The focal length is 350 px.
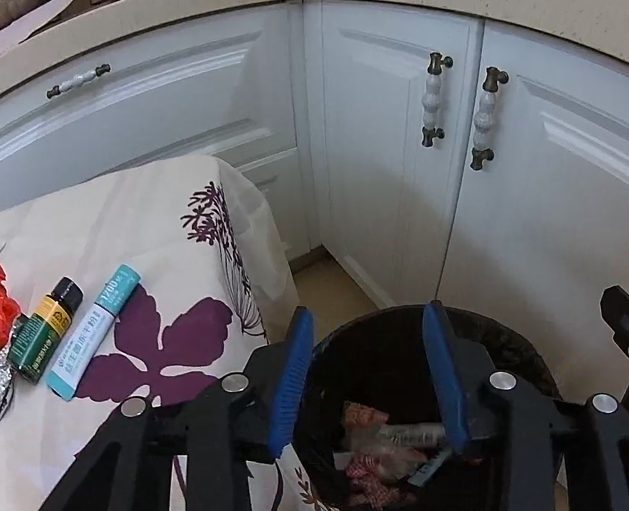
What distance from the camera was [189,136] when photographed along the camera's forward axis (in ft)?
1.955

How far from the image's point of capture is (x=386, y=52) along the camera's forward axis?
41.2cm

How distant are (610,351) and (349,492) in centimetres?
33.7

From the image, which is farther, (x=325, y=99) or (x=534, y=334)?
(x=325, y=99)

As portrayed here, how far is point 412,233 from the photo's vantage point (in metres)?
0.549

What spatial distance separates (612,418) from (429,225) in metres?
0.467

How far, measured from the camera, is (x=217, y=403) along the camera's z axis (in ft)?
0.254

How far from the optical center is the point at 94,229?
24.8cm

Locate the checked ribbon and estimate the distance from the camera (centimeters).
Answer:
(374, 477), 34.4 centimeters

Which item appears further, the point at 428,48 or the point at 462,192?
the point at 462,192

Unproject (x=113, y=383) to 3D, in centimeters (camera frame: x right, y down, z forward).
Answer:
(-10.5, 6.6, 15.1)

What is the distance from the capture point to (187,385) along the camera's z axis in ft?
0.492

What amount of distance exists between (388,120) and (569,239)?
304 mm

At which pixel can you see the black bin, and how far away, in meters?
(512, 348), 0.331 meters

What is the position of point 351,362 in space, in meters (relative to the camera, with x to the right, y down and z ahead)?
(0.039, 0.122, 0.385)

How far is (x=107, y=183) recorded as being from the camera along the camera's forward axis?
0.988 feet

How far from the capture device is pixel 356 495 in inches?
12.89

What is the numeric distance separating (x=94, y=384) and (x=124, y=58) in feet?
1.694

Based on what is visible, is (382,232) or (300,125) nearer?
(382,232)
